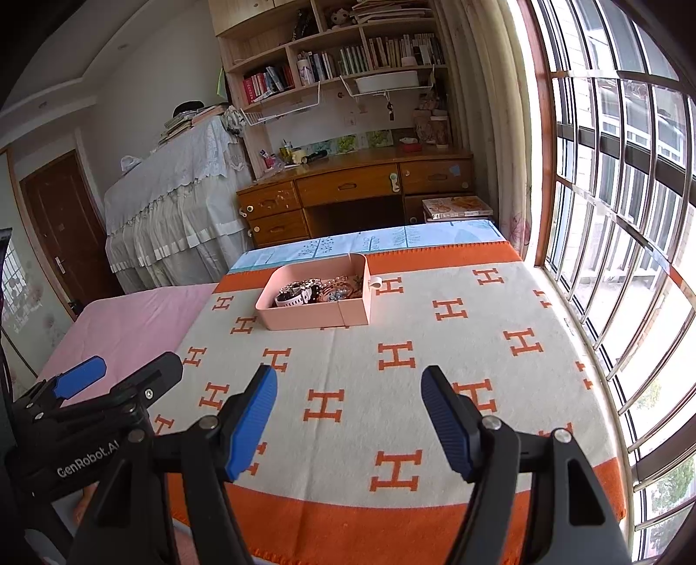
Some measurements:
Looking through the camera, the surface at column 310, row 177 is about 1.153m away.
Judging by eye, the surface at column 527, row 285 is 0.370m from the camera.
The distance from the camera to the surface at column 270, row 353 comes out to 0.383m.
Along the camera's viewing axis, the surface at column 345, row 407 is 0.290m out.
